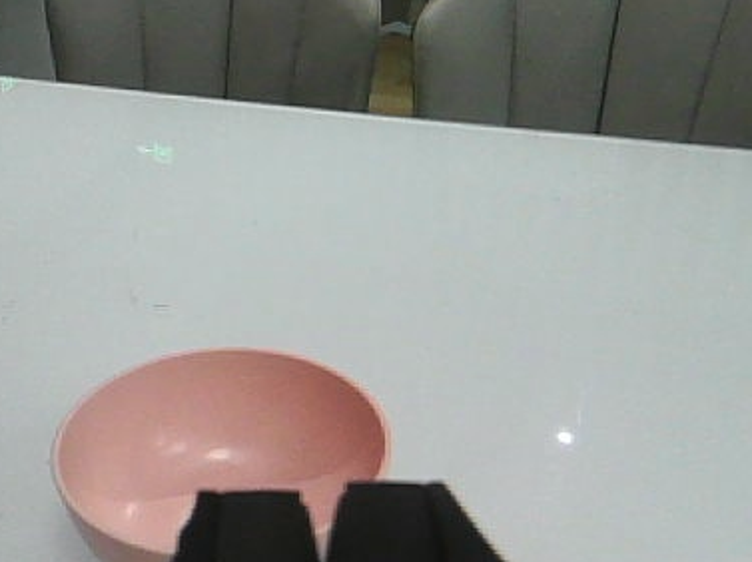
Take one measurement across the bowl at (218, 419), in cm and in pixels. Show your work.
True span ≈ 13.3 cm
Edges: (65, 500), (377, 409)
Apparent span = sqrt((377 - 65)^2 + (500 - 409)^2) = 325 px
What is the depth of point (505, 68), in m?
1.213
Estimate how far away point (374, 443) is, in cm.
41.5
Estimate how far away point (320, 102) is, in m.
1.282
